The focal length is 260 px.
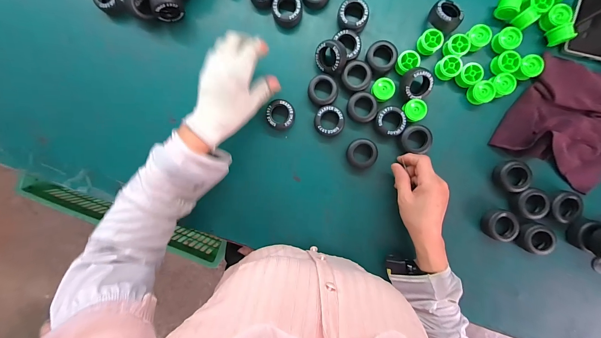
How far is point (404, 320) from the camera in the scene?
0.911 feet

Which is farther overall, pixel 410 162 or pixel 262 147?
pixel 262 147

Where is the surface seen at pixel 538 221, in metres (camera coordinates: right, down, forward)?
(0.388, 0.086, 0.427)

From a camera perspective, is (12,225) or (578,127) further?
(12,225)

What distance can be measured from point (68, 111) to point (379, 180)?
1.851 feet

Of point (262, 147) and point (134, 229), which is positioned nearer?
point (134, 229)

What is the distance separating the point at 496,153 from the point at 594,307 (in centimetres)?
29.3

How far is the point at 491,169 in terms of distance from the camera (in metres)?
0.430

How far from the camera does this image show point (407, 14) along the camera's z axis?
431 millimetres

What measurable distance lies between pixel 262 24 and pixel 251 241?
377 mm

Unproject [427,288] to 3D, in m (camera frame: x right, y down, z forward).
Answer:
(0.184, 0.173, 0.379)

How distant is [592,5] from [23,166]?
110.9cm

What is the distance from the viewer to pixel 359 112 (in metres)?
0.449

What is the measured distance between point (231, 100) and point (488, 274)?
49.8 centimetres

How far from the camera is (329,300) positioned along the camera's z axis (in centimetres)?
26.9

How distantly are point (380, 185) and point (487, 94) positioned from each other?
21.8 centimetres

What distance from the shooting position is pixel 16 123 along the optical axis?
1.526 ft

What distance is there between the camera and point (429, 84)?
409 mm

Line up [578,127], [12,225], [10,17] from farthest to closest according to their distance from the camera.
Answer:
[12,225], [10,17], [578,127]

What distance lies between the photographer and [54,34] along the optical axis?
0.455 meters

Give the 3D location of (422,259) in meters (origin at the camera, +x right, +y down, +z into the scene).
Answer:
(0.179, 0.134, 0.386)

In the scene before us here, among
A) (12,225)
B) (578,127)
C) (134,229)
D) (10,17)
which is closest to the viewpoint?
(134,229)

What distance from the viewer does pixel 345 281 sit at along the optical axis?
0.303m
